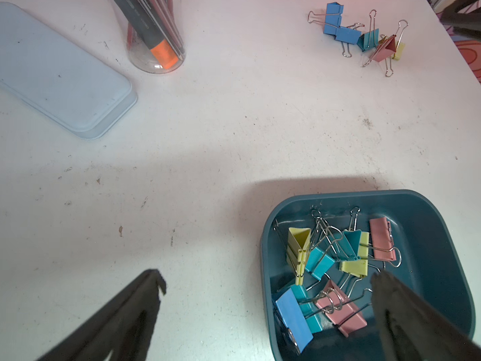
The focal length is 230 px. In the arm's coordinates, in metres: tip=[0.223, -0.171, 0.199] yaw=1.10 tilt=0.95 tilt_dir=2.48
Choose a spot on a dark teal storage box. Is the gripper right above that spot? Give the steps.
Dark teal storage box: at (428, 204)
Going straight down, the gripper lands at: (222, 278)
Offset right in the picture ≈ 0.254 m
Offset up in the picture ≈ 0.079 m
Picture right, in the arm's axes = (cos(yaw), sin(yaw)) = (cos(1.10), sin(1.10)) = (0.454, 0.891)
Picture up, in the arm's axes = (-sin(yaw), cos(yaw)) = (-0.891, 0.454)
Move = offset right × picture right + offset up × picture up = 0.254 × (0.454, 0.891) + 0.079 × (-0.891, 0.454) = (0.045, 0.262) m
Target = tip + move = (0.223, -0.171) + (0.045, 0.262) = (0.268, 0.091) m
Distance to move = √(0.045² + 0.262²) = 0.266 m
Lined up (within 0.02 m)? 0.266 ≥ 0.02, so no
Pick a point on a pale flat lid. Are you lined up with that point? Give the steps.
Pale flat lid: at (35, 67)
Going straight down, the gripper lands at: (222, 278)
Offset right in the picture ≈ -0.241 m
Offset up in the picture ≈ 0.212 m
Picture right, in the arm's axes = (cos(yaw), sin(yaw)) = (cos(1.10), sin(1.10)) = (0.454, 0.891)
Picture up, in the arm's axes = (-sin(yaw), cos(yaw)) = (-0.891, 0.454)
Move = offset right × picture right + offset up × picture up = -0.241 × (0.454, 0.891) + 0.212 × (-0.891, 0.454) = (-0.298, -0.118) m
Target = tip + move = (0.223, -0.171) + (-0.298, -0.118) = (-0.075, -0.289) m
Distance to move = √((-0.298)² + (-0.118)²) = 0.321 m
Lined up (within 0.02 m)? 0.321 ≥ 0.02, so no
